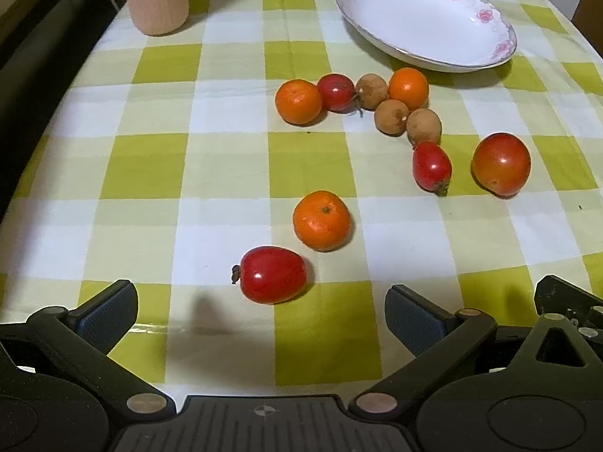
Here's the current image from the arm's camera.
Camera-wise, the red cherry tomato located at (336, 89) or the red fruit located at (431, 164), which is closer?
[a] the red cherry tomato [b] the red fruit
[b] the red fruit

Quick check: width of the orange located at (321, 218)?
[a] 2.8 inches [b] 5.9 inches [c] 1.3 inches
[c] 1.3 inches

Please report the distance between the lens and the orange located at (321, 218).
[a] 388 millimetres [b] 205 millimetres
[b] 205 millimetres

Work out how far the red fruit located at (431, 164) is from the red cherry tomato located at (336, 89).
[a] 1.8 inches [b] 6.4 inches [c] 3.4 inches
[c] 3.4 inches

